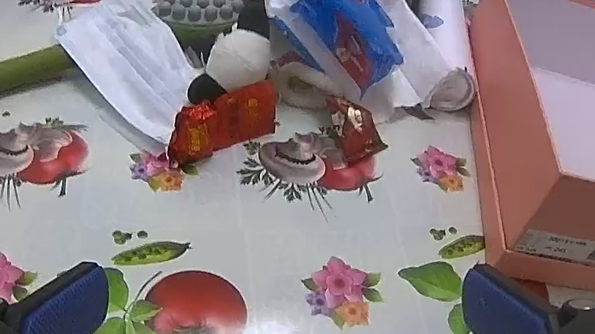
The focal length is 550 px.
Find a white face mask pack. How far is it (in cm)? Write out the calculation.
Position in the image: (131, 57)
Opposite edges: (102, 95), (175, 39)
Apparent span = √((175 − 102)² + (95 − 39)²) = 92 px
Real span ≈ 8.6 cm
Distance = focal length × real span / apparent span = 550 × 8.6 / 92 = 51.4 cm
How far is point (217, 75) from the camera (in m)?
0.450
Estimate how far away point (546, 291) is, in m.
0.414
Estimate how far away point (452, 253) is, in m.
0.431
